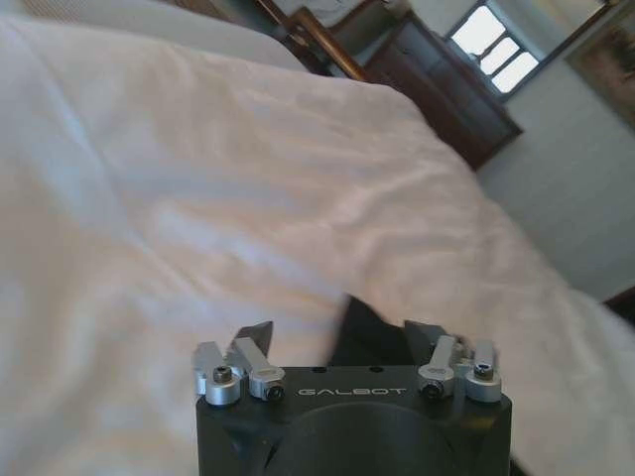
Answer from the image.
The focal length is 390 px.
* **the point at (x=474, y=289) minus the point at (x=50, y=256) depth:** 420 mm.
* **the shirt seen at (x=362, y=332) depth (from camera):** 349 mm.
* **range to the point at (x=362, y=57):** 2993 mm.
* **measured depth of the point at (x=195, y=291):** 264 mm.
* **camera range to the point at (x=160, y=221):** 275 mm.
